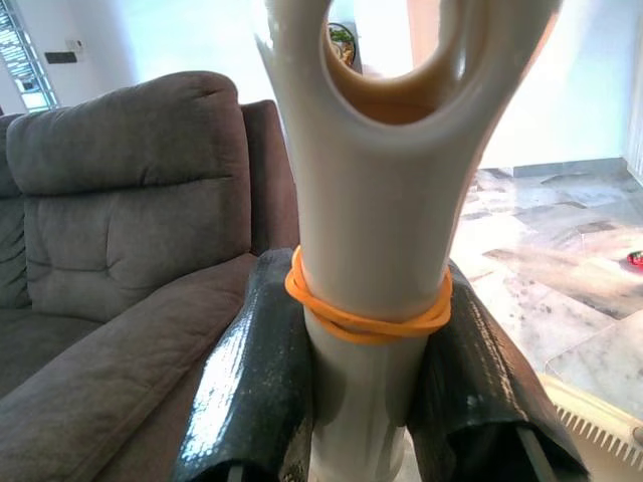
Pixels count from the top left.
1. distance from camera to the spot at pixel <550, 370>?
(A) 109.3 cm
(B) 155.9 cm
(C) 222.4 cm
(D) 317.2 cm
A
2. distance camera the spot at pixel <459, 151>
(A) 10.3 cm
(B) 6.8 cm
B
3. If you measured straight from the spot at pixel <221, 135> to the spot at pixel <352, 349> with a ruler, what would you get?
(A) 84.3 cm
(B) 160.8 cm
A
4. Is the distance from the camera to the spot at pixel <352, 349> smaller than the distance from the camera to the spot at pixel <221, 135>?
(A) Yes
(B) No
A
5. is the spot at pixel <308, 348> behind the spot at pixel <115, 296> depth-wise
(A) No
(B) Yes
A
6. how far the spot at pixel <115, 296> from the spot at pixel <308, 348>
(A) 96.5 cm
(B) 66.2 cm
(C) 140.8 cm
A
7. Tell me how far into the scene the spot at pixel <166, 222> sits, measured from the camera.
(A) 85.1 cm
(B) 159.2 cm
A
